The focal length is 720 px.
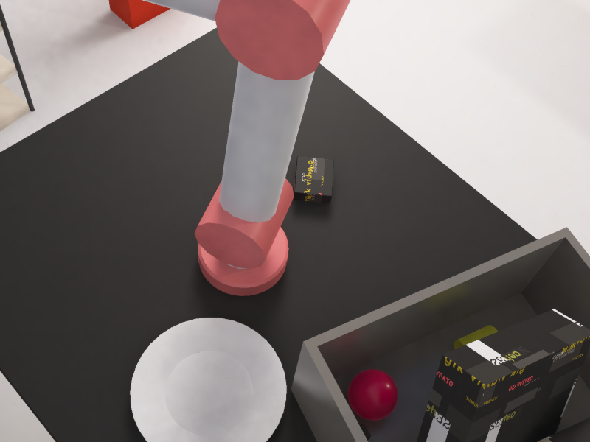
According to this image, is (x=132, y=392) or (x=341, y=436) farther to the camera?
(x=132, y=392)

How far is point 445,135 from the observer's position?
224.8cm

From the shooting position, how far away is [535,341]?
32.91 inches

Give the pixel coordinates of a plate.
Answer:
(208,384)

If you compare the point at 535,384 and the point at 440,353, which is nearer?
the point at 535,384

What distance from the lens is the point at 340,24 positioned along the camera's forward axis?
2.469 m

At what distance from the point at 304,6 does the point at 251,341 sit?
1.788ft

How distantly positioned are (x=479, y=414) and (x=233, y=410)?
34.7 cm

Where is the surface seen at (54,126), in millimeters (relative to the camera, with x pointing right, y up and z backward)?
(-399, 157, -1194)

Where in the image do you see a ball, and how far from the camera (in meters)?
[372,394], 0.928 meters

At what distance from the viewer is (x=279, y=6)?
599 mm

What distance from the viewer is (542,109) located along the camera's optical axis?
234.3cm

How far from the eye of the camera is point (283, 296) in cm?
106.6

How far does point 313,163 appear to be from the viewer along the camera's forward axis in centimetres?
117.3

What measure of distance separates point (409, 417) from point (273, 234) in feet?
1.022

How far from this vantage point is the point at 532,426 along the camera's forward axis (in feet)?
2.880

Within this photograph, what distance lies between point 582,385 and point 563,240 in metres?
0.225

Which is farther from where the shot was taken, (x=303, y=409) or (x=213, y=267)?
(x=213, y=267)

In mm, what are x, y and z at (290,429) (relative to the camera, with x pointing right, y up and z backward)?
(-6, -278, -962)
